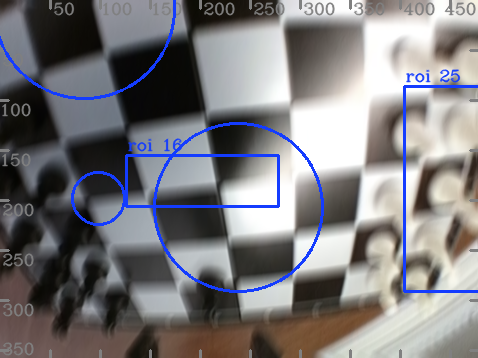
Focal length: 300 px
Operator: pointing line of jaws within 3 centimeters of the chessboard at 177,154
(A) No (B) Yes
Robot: A
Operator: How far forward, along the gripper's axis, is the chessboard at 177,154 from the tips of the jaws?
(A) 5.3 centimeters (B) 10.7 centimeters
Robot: A
